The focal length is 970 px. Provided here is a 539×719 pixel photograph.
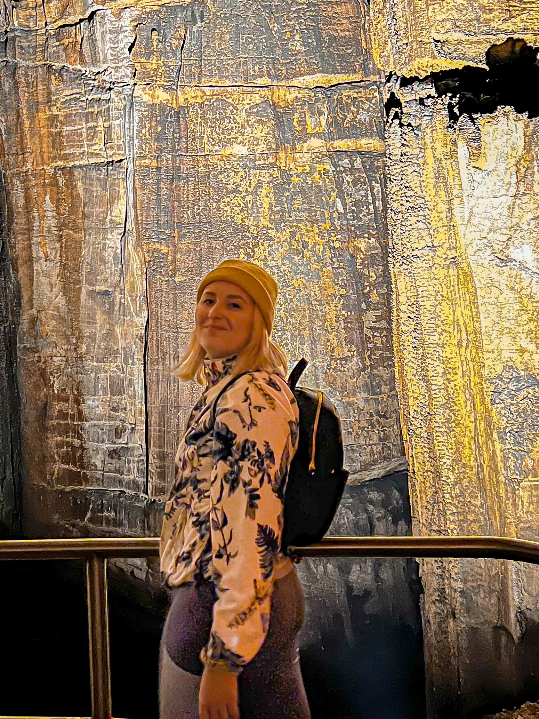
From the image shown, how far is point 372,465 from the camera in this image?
6403mm

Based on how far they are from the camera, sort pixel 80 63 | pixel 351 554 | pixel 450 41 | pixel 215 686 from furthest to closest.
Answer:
pixel 80 63, pixel 450 41, pixel 351 554, pixel 215 686

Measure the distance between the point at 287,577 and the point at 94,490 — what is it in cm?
472

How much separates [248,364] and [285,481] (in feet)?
0.75

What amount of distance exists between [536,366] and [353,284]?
175 centimetres

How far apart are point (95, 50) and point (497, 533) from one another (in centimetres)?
381

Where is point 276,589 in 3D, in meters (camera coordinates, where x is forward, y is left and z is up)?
(1.90, -0.01, -0.43)

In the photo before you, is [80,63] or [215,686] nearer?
[215,686]

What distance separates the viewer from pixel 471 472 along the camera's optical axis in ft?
16.3

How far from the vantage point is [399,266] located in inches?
197

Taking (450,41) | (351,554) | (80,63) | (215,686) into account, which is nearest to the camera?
(215,686)

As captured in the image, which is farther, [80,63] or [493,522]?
[80,63]

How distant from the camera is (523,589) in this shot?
5047mm

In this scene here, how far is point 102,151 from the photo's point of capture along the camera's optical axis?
6.20 m

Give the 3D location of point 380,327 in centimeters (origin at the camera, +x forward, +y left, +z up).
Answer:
(636, -72, 21)

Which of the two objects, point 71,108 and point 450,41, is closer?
point 450,41

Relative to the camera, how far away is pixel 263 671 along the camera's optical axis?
1.86m

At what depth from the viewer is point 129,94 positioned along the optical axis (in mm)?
6151

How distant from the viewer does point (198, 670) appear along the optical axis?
1.80m

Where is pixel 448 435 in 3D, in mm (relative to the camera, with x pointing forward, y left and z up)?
(4989, -885, -365)

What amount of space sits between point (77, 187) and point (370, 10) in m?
2.29

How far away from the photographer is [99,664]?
7.98 feet

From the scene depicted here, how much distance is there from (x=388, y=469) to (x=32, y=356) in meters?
2.47
